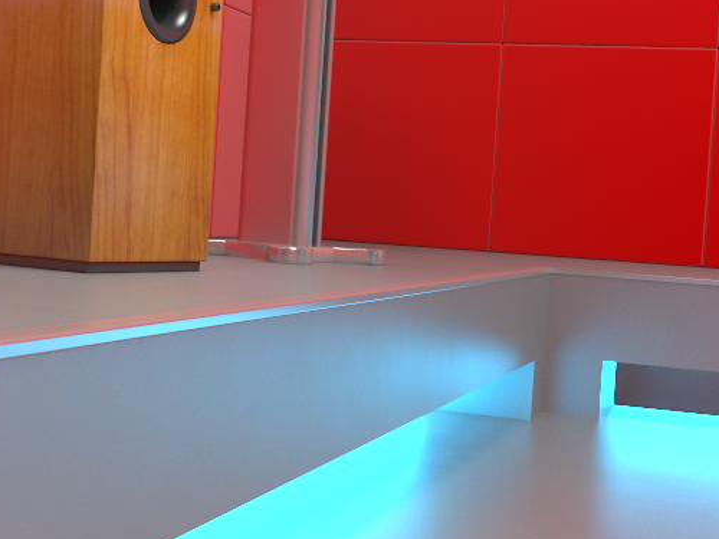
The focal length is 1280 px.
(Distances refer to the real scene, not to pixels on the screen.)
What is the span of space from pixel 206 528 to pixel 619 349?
107 cm

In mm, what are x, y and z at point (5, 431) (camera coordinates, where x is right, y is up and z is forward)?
(-186, -85, 673)

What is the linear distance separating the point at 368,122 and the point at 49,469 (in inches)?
97.8

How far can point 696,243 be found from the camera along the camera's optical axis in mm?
2905

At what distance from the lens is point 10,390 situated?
2.21 feet

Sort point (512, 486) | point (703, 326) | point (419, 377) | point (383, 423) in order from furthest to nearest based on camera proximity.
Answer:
point (703, 326) → point (512, 486) → point (419, 377) → point (383, 423)

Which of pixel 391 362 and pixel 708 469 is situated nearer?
pixel 391 362

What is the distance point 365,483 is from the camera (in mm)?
1556

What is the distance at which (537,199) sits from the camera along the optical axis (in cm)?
302

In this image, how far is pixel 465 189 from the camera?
3.07 metres

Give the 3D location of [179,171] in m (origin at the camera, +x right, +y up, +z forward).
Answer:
(-0.20, 0.11, 1.40)

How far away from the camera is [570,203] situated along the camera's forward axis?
9.82 ft

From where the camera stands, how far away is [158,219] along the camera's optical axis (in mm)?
1378

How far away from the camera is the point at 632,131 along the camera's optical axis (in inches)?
116

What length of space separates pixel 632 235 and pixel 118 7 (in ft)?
6.18

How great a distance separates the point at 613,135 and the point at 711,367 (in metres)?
0.95

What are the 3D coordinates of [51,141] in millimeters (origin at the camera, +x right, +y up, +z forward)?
(-316, 131, 1309)

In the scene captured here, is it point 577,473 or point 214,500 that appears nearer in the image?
point 214,500

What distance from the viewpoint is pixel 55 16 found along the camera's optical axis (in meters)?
1.30

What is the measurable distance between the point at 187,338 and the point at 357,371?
0.38 meters

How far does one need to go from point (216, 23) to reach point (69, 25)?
7.9 inches

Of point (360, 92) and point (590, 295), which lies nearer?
point (590, 295)

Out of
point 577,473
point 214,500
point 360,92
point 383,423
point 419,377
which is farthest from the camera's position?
point 360,92
